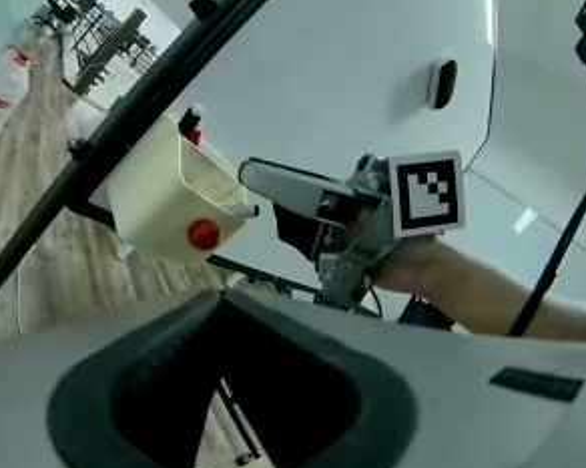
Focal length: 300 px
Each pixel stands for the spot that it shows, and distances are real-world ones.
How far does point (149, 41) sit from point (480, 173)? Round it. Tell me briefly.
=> Somewhere around 401 cm.
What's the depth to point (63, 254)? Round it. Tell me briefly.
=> The camera is 124 cm from point (63, 254).
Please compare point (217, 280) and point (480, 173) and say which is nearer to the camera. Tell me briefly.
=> Point (217, 280) is nearer.
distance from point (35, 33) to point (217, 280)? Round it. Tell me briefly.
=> Approximately 362 cm.
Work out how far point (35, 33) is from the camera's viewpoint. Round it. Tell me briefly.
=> I'd say 221 cm.
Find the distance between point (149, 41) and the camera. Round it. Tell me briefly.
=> Depth: 277 cm.
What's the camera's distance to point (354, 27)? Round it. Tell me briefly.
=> About 36 cm from the camera.
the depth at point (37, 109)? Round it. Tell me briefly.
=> Maybe 171 cm.
